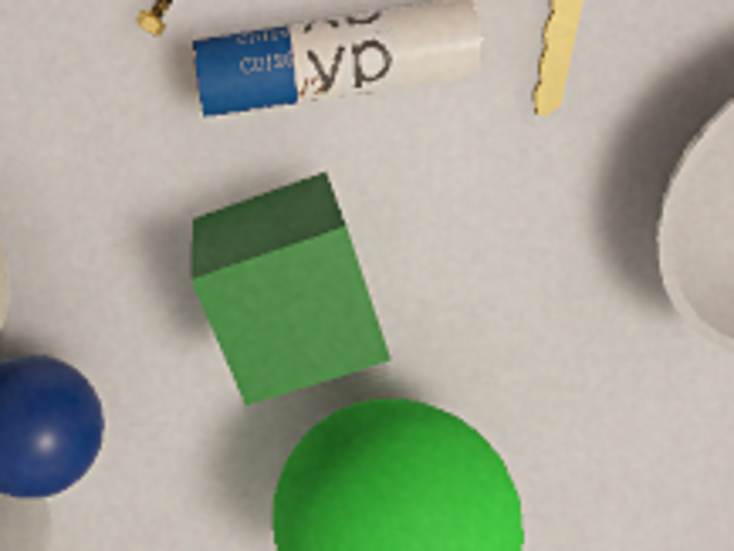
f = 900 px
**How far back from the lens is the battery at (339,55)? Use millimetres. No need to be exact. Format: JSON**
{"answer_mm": 208}

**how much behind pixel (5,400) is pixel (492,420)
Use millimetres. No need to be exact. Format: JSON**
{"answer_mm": 65}

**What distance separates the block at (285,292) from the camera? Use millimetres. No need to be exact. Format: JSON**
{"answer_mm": 210}

